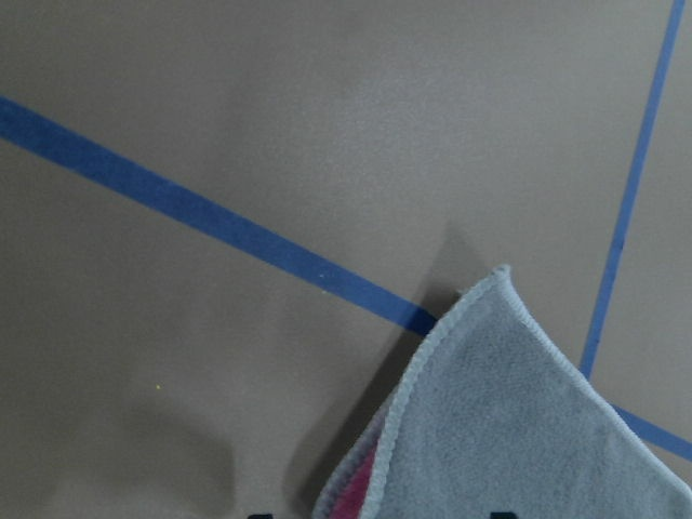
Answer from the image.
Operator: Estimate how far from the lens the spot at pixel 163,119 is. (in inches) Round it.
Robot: 6 in.
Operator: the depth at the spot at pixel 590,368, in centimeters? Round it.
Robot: 25 cm.
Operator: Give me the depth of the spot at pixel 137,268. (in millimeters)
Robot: 148 mm.
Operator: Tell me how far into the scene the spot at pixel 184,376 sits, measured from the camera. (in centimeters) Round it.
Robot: 15 cm.
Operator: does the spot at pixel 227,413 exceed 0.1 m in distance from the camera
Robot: Yes.
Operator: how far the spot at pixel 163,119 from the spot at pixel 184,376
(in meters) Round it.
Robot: 0.08 m.
